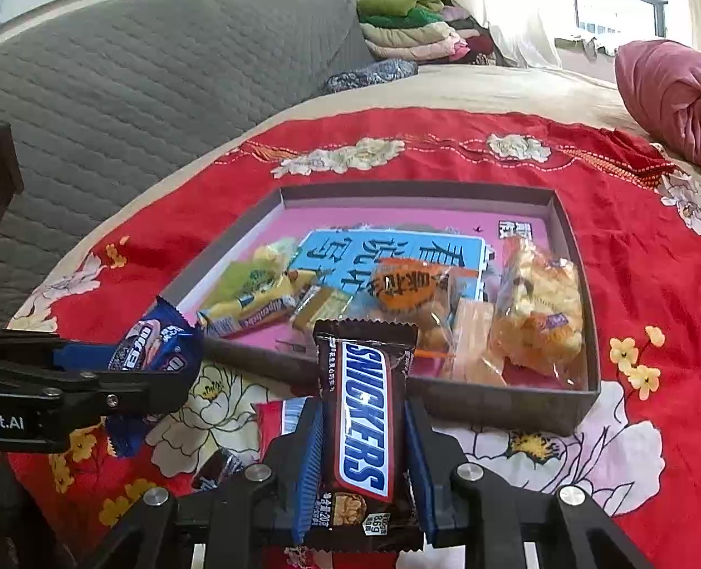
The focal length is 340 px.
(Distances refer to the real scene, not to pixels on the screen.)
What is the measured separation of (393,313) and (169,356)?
0.384 feet

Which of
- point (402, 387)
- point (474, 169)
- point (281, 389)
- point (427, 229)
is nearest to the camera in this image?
point (402, 387)

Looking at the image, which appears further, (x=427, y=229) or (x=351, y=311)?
(x=427, y=229)

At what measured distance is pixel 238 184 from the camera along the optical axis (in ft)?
1.614

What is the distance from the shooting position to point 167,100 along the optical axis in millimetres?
669

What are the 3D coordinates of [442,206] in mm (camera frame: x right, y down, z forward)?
(89, -78, 321)

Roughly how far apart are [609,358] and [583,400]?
0.206ft

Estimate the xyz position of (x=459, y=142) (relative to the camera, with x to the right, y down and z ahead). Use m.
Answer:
(0.153, -0.209, 0.447)

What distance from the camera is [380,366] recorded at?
11.7 cm

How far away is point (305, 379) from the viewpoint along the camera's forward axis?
0.182m

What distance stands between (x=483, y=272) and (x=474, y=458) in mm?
143

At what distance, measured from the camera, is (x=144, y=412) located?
11.2 centimetres

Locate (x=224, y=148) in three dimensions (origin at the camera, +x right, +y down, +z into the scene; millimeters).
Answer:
(-307, -337, 752)

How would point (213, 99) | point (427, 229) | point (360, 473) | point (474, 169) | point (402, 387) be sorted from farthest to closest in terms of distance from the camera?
point (213, 99), point (474, 169), point (427, 229), point (402, 387), point (360, 473)

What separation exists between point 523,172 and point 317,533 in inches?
15.76

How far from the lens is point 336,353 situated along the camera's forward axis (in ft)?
0.390

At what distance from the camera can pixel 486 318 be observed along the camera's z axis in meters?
0.181

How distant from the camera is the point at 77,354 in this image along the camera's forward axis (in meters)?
0.138

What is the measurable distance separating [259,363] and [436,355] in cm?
10.0

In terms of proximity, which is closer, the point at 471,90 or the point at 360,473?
the point at 360,473

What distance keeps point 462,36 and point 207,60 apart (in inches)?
63.89

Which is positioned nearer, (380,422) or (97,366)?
(380,422)

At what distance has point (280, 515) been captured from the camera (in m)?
0.063
